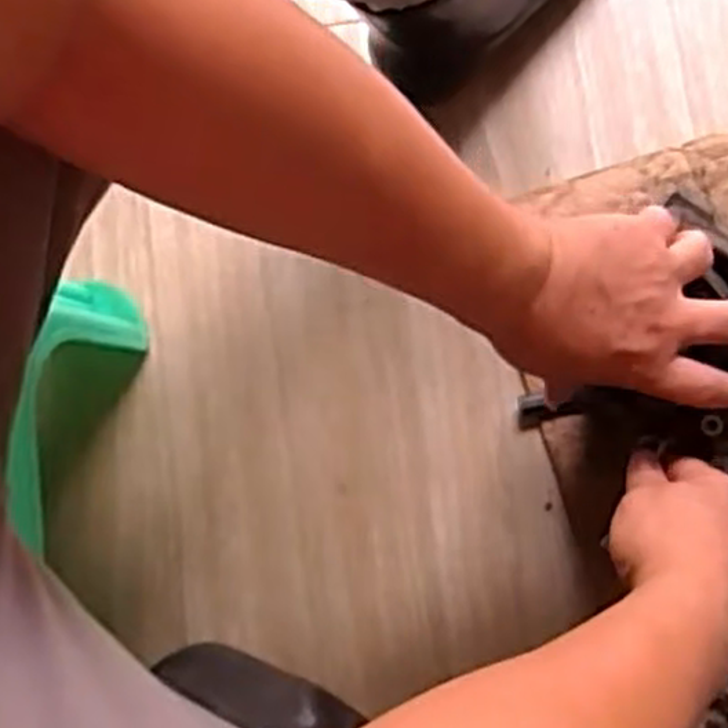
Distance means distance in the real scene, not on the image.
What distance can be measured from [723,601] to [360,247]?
221mm

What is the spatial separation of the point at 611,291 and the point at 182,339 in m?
0.388

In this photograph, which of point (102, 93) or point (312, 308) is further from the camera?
point (312, 308)

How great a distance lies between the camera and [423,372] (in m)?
0.733

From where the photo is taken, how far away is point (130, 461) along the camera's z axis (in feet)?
2.516

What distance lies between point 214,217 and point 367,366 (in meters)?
0.364

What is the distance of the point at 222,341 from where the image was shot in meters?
0.772

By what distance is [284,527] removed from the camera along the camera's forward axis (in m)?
0.742

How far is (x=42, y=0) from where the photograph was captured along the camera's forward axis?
28.3cm

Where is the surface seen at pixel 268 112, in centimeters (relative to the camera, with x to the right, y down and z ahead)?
(-3.0, -8.2, 33.7)

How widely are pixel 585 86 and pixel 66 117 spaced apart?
50.6 centimetres

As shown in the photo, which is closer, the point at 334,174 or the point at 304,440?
the point at 334,174

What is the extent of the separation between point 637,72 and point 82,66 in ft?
1.808

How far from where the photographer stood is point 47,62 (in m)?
0.297

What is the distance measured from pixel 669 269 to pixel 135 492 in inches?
17.13

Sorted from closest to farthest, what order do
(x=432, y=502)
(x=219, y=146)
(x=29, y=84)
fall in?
(x=29, y=84) < (x=219, y=146) < (x=432, y=502)

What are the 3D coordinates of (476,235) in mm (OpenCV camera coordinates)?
(46, -52, 407)

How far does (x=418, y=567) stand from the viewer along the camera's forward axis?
71.7 cm

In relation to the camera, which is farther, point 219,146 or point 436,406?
point 436,406

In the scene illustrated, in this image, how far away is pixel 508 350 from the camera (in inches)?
19.44

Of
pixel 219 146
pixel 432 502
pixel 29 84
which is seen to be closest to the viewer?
pixel 29 84

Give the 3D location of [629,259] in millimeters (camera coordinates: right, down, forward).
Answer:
(128, -51, 477)

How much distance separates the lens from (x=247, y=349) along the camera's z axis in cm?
76.8
